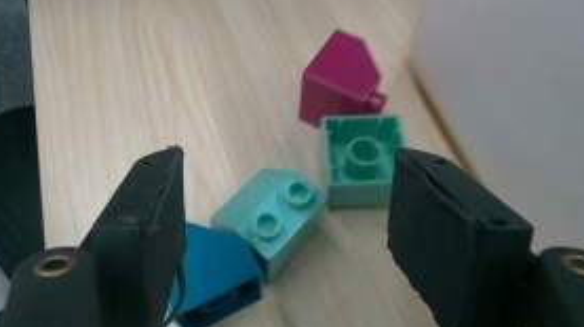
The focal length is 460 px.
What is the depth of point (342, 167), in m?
0.183
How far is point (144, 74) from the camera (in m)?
0.235
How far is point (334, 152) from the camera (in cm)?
18.7
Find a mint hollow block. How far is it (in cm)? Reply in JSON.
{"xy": [273, 212], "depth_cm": 15.4}
